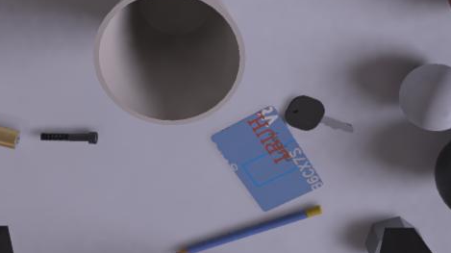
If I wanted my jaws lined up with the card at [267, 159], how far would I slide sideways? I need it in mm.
right 58
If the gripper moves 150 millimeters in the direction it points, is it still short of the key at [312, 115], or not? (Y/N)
Y.
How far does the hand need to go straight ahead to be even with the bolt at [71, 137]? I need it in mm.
252
